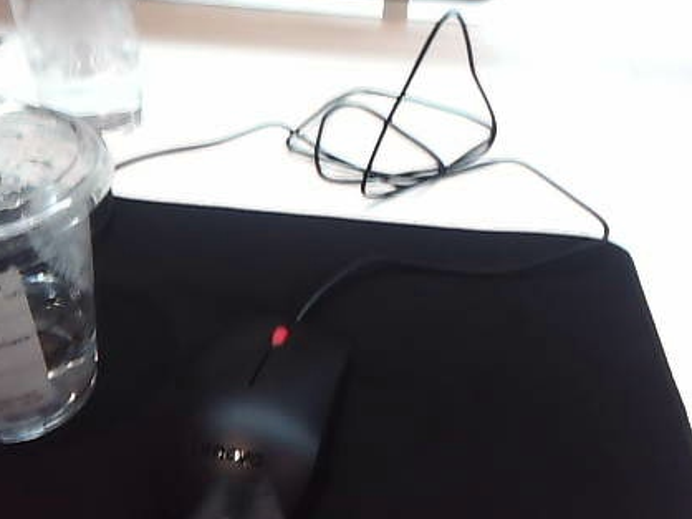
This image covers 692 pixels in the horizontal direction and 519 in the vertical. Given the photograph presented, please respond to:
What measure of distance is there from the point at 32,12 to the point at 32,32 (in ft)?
0.045

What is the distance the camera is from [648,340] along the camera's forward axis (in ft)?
1.159

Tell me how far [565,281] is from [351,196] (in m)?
0.133

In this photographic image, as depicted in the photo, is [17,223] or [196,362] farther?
[196,362]

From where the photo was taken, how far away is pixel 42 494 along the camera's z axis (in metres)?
0.275

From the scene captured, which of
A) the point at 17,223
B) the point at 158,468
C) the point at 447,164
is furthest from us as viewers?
the point at 447,164

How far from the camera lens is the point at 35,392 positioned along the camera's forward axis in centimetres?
28.0

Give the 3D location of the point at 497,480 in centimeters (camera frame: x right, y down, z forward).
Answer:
(5.6, 8.2, 28.9)

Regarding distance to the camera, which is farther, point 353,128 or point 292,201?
point 353,128

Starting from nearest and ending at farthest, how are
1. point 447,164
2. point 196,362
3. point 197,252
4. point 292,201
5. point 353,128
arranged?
1. point 196,362
2. point 197,252
3. point 292,201
4. point 447,164
5. point 353,128

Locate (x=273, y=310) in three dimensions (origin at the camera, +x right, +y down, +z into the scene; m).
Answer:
(-0.034, 0.024, 0.357)

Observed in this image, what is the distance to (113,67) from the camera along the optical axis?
46.4 cm

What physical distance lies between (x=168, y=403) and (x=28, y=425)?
0.174ft

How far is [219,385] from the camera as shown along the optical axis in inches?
11.25

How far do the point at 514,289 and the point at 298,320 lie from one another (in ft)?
0.364

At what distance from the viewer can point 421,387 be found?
0.324 meters

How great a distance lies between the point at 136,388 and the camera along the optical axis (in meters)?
0.316

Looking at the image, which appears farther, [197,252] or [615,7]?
[615,7]

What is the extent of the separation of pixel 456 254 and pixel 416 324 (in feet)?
0.199

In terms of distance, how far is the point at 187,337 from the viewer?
342 mm

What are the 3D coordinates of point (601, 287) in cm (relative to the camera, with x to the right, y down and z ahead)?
(12.7, 1.4, 38.3)

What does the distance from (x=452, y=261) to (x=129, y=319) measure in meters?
0.165

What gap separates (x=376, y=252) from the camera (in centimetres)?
39.8
